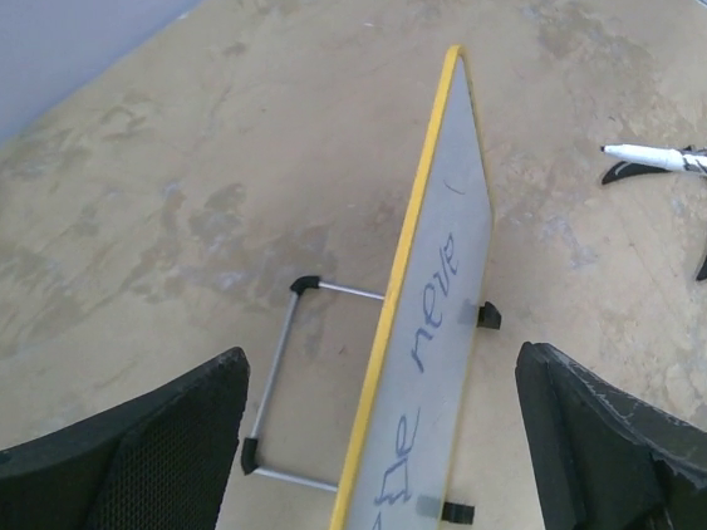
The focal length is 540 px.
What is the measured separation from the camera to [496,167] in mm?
489

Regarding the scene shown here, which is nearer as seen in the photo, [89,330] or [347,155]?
[89,330]

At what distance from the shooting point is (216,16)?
1.821 feet

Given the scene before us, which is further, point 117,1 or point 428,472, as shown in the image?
point 117,1

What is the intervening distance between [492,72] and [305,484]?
1.354 ft

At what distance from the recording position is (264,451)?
0.411 m

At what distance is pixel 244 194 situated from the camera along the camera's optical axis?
19.12 inches

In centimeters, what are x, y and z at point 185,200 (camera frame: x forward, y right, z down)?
(48.5, -14.3, -5.6)

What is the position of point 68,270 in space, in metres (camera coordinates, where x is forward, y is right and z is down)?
(0.465, -0.229, 0.005)

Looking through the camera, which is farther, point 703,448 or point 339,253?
point 339,253

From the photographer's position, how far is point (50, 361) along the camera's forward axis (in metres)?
0.441

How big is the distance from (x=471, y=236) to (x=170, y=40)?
372 millimetres

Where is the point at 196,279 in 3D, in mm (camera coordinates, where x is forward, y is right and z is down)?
(460, -127, 12)

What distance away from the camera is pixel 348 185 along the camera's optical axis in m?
0.486

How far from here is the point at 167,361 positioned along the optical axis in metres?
0.437

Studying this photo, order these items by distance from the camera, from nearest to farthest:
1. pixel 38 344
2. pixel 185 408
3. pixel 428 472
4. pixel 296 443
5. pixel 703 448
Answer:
1. pixel 703 448
2. pixel 185 408
3. pixel 428 472
4. pixel 296 443
5. pixel 38 344

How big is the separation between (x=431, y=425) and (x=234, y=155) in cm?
30.8

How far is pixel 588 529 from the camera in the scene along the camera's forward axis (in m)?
0.085

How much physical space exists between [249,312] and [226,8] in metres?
0.319

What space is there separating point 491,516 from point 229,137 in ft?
1.273

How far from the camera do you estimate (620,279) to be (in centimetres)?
44.8

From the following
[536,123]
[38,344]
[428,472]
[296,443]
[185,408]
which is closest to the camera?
[185,408]
